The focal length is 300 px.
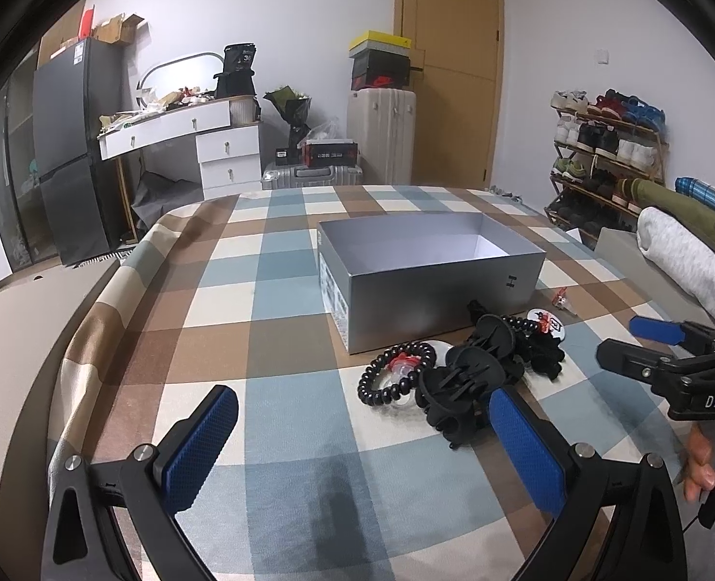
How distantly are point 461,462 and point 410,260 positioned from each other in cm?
19.1

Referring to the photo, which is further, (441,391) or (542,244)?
(542,244)

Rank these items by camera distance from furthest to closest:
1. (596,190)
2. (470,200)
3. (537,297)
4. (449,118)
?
(449,118), (596,190), (470,200), (537,297)

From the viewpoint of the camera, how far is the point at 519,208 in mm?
585

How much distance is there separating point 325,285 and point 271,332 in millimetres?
59

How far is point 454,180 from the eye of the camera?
217.0 centimetres

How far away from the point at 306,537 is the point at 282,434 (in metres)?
0.063

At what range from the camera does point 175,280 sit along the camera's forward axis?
0.943 ft

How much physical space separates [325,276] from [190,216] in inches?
12.17

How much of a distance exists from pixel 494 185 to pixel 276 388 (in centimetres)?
252.8

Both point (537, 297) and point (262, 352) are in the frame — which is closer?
point (262, 352)

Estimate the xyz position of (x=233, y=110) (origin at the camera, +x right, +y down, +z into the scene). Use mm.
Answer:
(-636, -931, 1234)

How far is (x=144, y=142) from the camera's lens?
1.140m

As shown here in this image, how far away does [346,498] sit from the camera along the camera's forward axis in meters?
0.123

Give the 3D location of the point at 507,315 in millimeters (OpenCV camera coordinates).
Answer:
(137, 21, 247)

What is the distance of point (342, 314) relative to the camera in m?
0.206

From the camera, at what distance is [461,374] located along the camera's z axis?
0.141 metres

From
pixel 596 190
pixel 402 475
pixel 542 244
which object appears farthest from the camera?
pixel 596 190

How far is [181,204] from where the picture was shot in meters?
1.474

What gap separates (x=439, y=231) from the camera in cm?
27.4

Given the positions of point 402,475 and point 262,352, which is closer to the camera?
point 402,475

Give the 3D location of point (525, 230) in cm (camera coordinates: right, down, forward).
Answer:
(29.7, -11.0, 46.2)

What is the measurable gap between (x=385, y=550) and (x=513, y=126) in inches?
99.12
